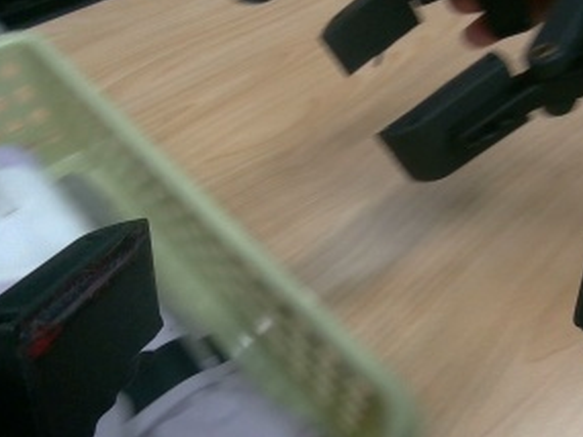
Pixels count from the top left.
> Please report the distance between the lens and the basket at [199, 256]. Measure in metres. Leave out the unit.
0.216
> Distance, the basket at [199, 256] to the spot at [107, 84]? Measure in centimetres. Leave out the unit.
21.8
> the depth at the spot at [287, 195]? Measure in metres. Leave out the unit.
0.286
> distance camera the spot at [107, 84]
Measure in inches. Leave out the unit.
14.3
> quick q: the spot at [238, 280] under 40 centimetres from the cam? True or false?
true
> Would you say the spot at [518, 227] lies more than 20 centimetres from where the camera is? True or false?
true
